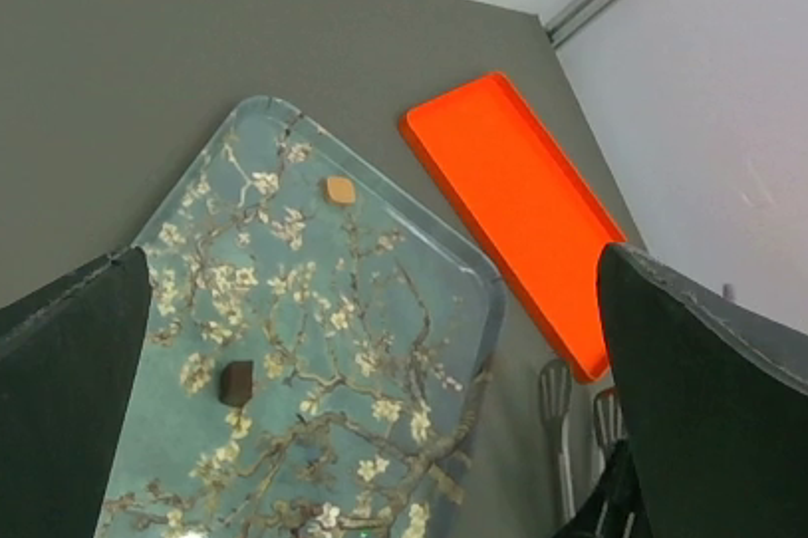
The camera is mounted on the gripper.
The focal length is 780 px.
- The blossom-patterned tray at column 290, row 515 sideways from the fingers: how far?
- Just about 51 mm to the left.
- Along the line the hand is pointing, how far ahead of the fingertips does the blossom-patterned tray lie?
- 70 mm ahead.
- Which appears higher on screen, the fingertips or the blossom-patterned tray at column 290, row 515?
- In the picture, the fingertips appear higher than the blossom-patterned tray at column 290, row 515.
